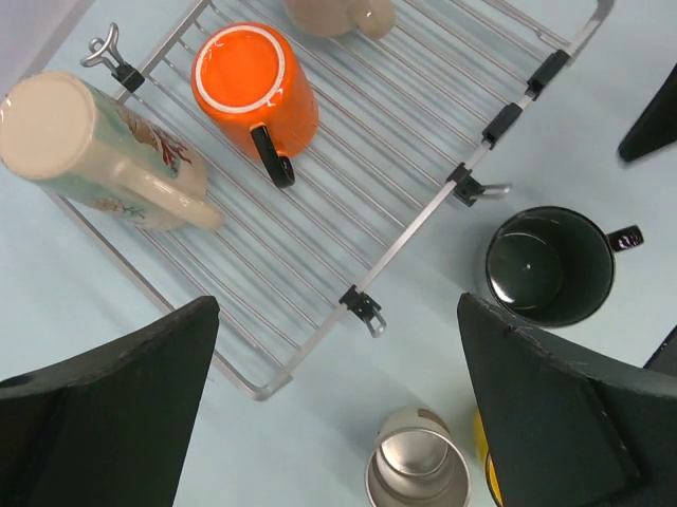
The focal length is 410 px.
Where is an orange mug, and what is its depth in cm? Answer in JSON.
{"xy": [250, 83], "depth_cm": 30.3}
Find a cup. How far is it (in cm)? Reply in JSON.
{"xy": [71, 142], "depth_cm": 25.7}
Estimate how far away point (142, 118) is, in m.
0.314
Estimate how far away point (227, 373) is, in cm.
31.6
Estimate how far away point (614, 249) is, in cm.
30.6
